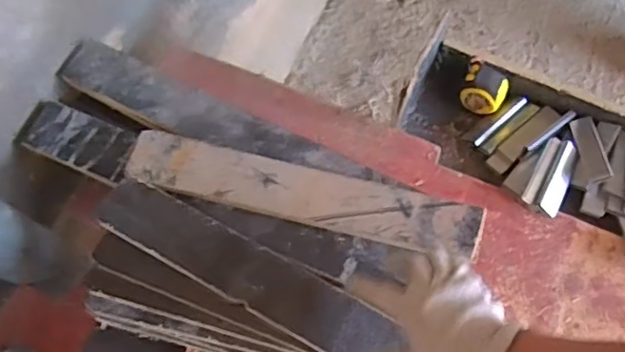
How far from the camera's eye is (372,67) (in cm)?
153.7

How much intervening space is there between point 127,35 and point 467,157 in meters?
0.504

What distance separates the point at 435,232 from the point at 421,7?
1020mm

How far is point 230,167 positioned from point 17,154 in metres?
0.259

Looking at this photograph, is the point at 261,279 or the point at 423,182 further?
the point at 423,182

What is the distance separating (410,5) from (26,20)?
1.028 m

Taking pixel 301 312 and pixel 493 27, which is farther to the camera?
pixel 493 27

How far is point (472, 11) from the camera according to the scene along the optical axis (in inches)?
59.94

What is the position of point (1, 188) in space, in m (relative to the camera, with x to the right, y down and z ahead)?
(-0.361, 0.016, 0.772)

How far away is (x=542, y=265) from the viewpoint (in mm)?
733

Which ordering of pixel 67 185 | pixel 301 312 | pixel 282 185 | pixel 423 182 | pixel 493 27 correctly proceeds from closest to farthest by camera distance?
pixel 301 312 → pixel 282 185 → pixel 423 182 → pixel 67 185 → pixel 493 27

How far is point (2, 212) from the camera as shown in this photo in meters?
0.693

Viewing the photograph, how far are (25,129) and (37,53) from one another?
0.088 meters

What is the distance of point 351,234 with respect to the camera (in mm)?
674

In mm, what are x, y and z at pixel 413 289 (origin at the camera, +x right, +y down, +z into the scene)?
(89, 100, 538)

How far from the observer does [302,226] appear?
0.679m

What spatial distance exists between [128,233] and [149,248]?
0.093 ft

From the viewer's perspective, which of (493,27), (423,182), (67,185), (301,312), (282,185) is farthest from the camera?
(493,27)

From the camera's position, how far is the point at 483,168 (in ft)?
2.619

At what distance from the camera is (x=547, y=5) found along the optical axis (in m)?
1.521

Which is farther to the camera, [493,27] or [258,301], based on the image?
[493,27]

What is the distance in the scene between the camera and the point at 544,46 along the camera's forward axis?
150.3 cm

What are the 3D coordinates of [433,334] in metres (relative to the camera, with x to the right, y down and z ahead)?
(0.101, 0.131, 0.505)
